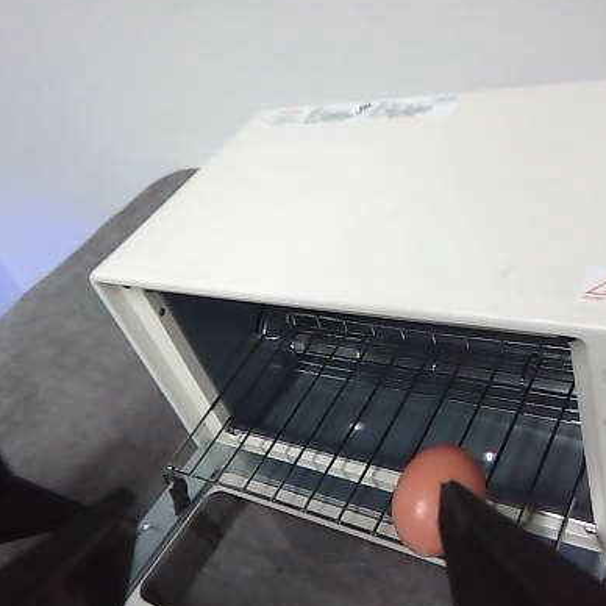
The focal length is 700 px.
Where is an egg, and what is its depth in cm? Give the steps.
Pixel: (441, 464)
Edge pixels: (401, 541), (465, 452)
Apparent size = √((465 - 401)² + (541 - 452)²) = 110 px
Physical size ≈ 5.9 cm
Depth = focal length · physical size / apparent size = 700 · 5.9 / 110 = 37.5 cm
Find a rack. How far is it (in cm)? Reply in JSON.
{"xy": [330, 402], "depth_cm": 54.3}
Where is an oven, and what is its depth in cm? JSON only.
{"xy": [520, 277], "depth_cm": 29.5}
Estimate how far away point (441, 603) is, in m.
0.416
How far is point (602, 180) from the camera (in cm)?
32.7
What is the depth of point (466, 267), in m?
0.312
